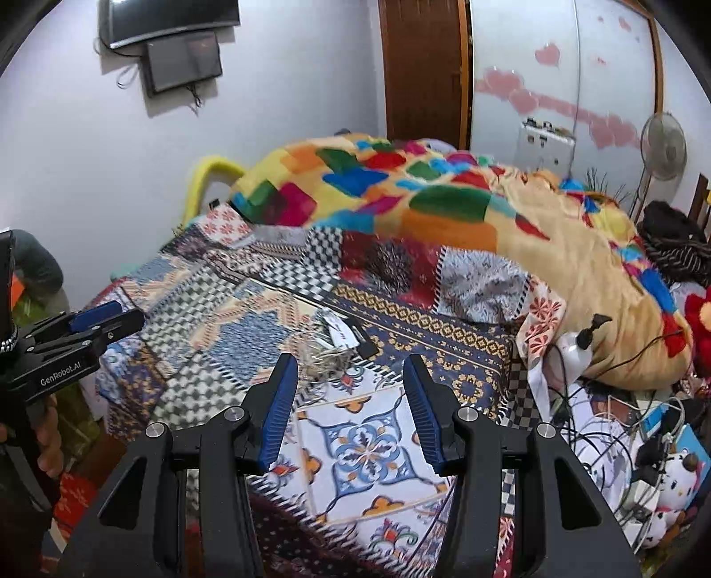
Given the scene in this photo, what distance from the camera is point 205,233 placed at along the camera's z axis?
2.370 ft

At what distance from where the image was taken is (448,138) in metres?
2.21

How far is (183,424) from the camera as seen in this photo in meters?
0.30

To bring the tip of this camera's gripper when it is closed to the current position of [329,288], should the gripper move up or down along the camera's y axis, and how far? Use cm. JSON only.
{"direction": "up", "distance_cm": 4.5}

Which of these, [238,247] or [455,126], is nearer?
[238,247]

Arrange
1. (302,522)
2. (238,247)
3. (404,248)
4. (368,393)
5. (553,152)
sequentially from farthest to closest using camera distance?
(553,152) → (238,247) → (404,248) → (368,393) → (302,522)

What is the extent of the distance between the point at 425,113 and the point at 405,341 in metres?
2.64

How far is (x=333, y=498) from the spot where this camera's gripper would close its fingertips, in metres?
0.20

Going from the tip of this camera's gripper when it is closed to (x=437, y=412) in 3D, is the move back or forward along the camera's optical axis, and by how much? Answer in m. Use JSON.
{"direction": "back", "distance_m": 0.049}

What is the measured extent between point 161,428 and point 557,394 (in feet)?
1.47

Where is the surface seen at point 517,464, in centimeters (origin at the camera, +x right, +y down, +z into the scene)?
(5.4, 5.4, 6.2)

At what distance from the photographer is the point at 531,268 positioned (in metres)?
0.38

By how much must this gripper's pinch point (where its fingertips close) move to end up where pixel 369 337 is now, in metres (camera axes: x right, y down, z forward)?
(0.029, 0.023, 0.247)

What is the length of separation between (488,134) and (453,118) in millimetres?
738

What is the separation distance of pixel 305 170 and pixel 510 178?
74.4cm

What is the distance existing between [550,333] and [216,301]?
1.814ft

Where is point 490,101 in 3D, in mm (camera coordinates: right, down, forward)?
(985, -1322, 1346)

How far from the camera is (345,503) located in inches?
8.76

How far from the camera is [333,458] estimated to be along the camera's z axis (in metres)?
0.26

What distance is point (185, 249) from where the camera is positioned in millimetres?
661

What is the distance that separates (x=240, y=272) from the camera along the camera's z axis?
0.53 metres

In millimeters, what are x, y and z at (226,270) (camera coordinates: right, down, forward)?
(-255, -49, 538)

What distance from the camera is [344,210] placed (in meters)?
0.63

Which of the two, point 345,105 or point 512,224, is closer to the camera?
point 512,224

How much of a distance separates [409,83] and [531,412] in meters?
2.81

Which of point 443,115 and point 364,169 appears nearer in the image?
point 364,169

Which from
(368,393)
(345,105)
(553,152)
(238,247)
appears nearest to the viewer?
(368,393)
